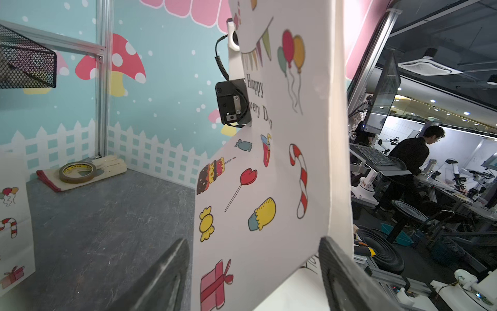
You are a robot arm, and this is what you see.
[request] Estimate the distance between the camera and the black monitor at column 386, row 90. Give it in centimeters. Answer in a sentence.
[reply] Along the camera's viewing axis, the black monitor at column 386, row 90 is 56.2 centimeters out.
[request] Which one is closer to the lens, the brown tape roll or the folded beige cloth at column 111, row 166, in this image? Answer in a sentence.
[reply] Looking at the brown tape roll and the folded beige cloth at column 111, row 166, what sits nearer the lens is the brown tape roll.
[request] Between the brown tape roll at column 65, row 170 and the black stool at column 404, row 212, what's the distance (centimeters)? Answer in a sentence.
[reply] The segment joining the brown tape roll at column 65, row 170 and the black stool at column 404, row 212 has a length of 227.7 centimeters.
